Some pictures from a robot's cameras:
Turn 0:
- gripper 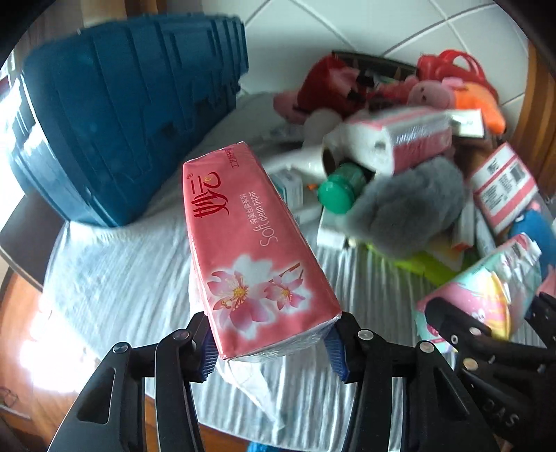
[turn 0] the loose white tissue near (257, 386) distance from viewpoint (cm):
15.4
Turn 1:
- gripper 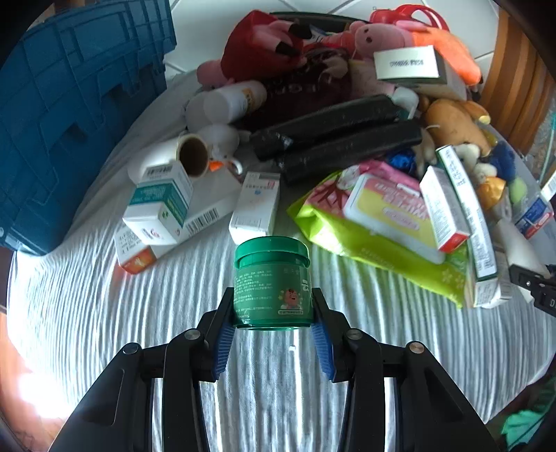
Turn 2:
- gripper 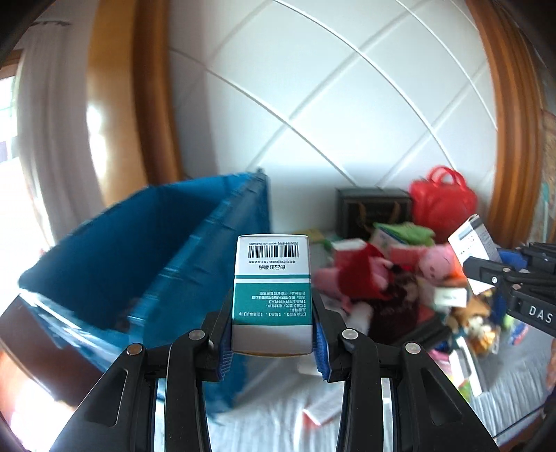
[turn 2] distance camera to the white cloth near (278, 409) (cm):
29.0
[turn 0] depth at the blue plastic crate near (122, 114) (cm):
17.6
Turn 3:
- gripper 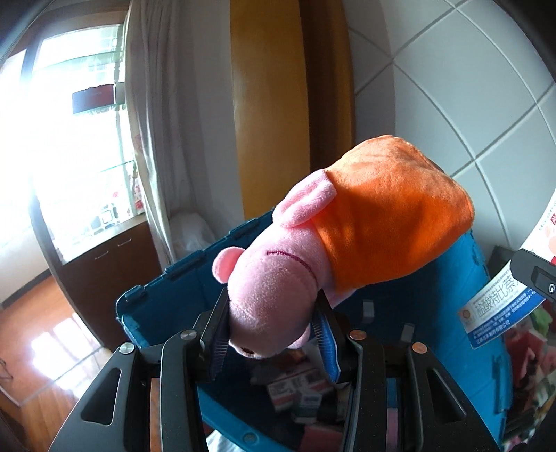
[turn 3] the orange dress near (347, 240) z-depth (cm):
10.9
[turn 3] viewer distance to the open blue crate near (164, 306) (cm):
23.0
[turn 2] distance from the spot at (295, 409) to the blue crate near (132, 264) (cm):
54.9
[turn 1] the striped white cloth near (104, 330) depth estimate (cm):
14.2
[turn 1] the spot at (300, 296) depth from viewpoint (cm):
9.4
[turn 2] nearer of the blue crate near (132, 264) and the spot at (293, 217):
blue crate near (132, 264)
